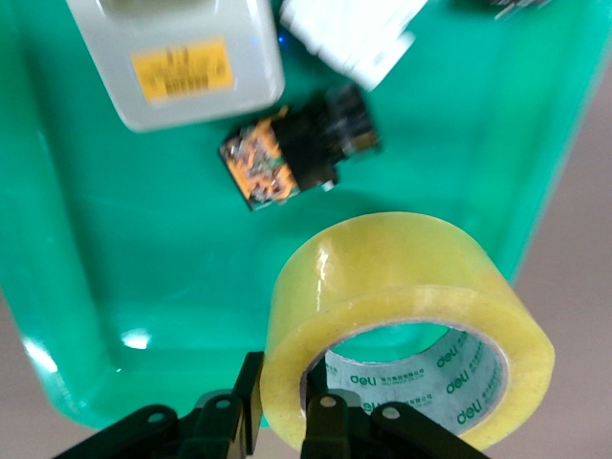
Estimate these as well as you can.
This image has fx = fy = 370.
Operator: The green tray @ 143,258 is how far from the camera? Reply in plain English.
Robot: It's 20.8 centimetres away.
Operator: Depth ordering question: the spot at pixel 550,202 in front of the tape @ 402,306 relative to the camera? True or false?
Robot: false
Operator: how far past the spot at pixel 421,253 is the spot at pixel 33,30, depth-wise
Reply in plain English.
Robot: It's 2.0 centimetres deeper.
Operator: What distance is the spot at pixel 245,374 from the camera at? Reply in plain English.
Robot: It's about 14.1 centimetres away.
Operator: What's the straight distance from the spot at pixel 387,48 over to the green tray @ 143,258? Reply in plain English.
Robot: Looks like 16.4 centimetres.
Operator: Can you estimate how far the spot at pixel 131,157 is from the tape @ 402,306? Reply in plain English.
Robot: roughly 14.3 centimetres
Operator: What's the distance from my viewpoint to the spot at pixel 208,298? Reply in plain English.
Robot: Close to 22.6 centimetres.
